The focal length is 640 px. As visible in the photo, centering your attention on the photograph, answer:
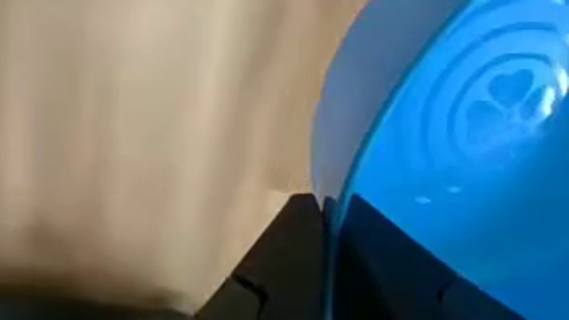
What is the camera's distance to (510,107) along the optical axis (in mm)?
143

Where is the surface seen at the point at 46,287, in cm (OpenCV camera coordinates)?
(-12.1, 6.4, 32.5)

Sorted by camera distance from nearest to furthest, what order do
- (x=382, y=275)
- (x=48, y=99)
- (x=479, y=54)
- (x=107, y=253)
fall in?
(x=382, y=275) < (x=479, y=54) < (x=48, y=99) < (x=107, y=253)

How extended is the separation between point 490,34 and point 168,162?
0.203 m

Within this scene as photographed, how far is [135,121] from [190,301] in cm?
10.5

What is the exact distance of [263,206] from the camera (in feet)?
1.066

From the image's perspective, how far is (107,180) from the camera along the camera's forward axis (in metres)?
0.306

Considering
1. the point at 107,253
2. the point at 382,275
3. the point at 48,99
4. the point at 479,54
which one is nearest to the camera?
the point at 382,275

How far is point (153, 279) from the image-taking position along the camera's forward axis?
13.11 inches

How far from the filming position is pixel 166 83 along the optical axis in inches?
11.45

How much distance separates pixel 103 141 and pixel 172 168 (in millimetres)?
35

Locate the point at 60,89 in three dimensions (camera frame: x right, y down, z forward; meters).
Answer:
(-0.102, -0.032, 0.284)

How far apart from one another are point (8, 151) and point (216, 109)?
9.8 centimetres

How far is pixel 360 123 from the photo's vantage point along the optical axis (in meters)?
0.092

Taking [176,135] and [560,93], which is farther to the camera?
[176,135]

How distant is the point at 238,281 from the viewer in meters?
0.073

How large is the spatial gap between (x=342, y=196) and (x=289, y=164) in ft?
0.751

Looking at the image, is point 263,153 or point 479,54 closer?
point 479,54

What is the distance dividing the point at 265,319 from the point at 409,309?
0.015 m

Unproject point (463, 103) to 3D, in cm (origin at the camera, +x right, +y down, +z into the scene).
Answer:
(3.8, -1.2, 13.8)

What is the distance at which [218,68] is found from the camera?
0.955 feet

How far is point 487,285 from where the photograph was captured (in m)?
0.153

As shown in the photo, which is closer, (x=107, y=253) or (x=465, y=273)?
(x=465, y=273)
